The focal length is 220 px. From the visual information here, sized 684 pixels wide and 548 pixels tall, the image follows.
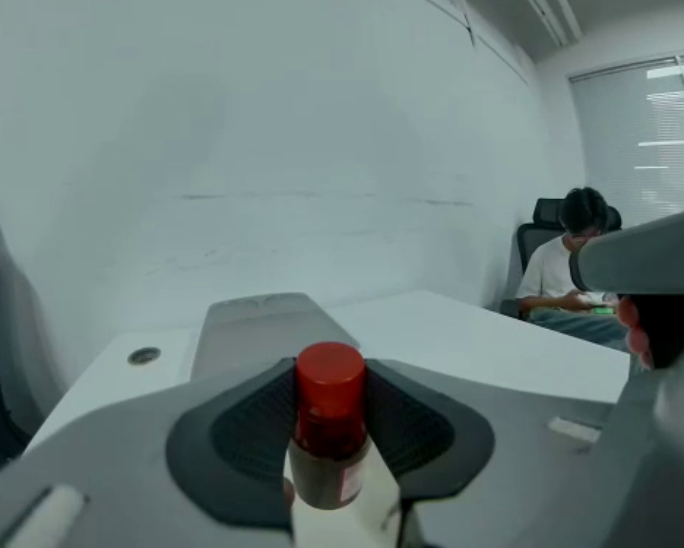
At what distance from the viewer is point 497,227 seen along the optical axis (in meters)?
0.980

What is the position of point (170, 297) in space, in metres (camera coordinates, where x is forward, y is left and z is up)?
(0.435, 0.400, -0.062)

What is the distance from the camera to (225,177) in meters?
0.443

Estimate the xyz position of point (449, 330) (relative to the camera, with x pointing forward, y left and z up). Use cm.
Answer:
(45.9, -23.6, -12.7)

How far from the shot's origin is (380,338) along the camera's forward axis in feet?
1.479

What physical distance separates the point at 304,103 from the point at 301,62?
5.39 inches

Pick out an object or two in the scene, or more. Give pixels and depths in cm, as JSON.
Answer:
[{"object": "bottle", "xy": [332, 447], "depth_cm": 9.4}]

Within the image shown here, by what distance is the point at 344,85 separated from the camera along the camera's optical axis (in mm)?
516

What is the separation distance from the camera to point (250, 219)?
48.9 cm

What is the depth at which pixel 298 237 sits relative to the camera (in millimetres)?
551

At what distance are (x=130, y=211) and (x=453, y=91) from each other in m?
1.217

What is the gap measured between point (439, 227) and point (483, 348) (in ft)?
1.683

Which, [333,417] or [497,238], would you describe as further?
[497,238]

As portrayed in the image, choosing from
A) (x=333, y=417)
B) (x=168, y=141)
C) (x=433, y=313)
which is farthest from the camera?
(x=433, y=313)

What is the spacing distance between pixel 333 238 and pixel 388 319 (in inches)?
10.04

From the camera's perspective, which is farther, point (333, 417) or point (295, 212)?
point (295, 212)

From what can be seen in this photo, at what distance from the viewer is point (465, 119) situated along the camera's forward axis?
76.8 cm

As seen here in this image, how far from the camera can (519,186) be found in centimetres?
106.4
